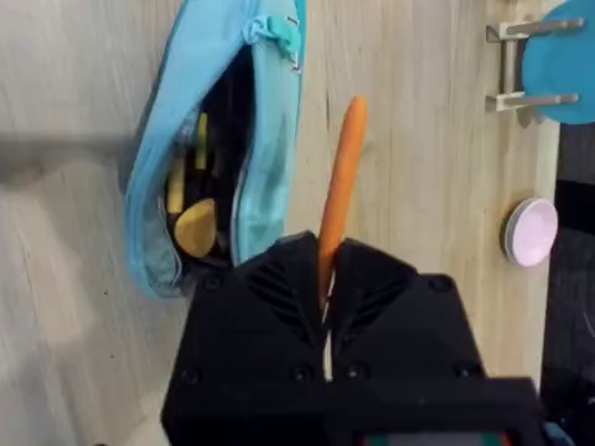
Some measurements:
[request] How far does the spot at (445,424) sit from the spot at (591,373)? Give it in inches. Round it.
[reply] Close to 112 inches.
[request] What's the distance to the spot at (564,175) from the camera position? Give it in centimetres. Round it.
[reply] Maybe 187 centimetres.
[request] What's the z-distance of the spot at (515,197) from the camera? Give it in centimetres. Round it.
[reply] Around 50 centimetres.
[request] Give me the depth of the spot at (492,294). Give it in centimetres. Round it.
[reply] About 52 centimetres.
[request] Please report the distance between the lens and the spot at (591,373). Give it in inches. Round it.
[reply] I'd estimate 93 inches.
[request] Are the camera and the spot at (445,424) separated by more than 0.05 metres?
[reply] Yes.
